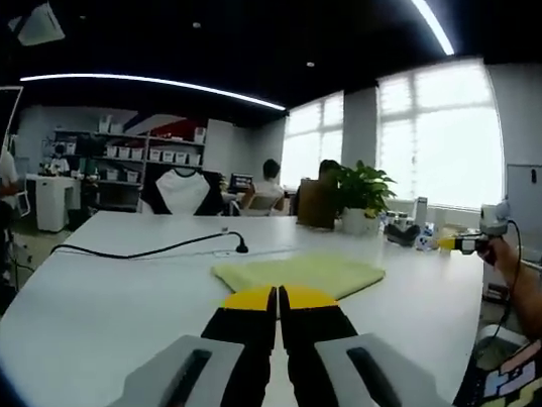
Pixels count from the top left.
<question>From the potted plant at (x=359, y=194), how far is the yellow garment at (x=299, y=276) (metres)?</question>
<answer>0.66</answer>
<question>Kindly provide the distance between the surface at (x=333, y=251) and the surface at (x=258, y=206). (in metres)</question>
<answer>2.04</answer>
<question>For this photo, is the potted plant at (x=359, y=194) or the yellow garment at (x=299, y=276) closer to the camera?</question>
<answer>yellow garment</answer>
<question>Guess how far the surface at (x=169, y=147) is from the lens. (in metres)</question>
<answer>4.61</answer>
<question>How far is the surface at (x=155, y=155) from me, looking through this camera (metres)?</question>
<answer>4.35</answer>
<question>Work out how far the surface at (x=333, y=251) is from the camera's viewpoint. (in metres)</question>
<answer>0.68</answer>
<question>Report the depth value at the surface at (x=327, y=102). (in metres)</question>
<answer>3.47</answer>
<question>What's the distance between the surface at (x=213, y=134) and the surface at (x=185, y=139) (metres)?</question>
<answer>0.76</answer>
